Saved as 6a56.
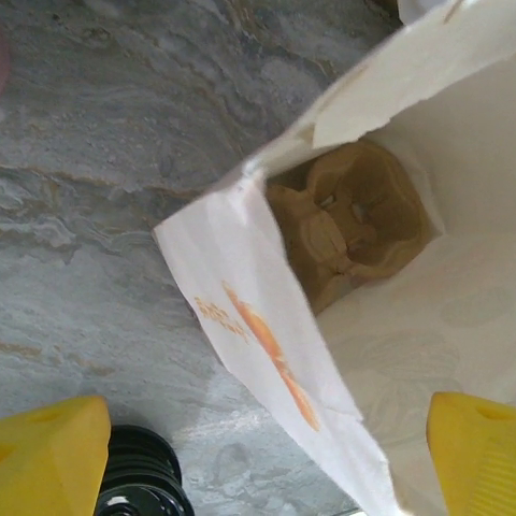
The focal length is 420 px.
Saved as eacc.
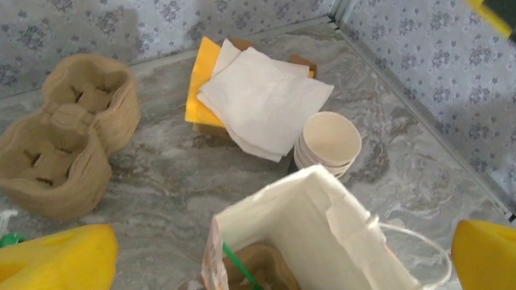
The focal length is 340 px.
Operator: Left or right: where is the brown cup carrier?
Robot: left
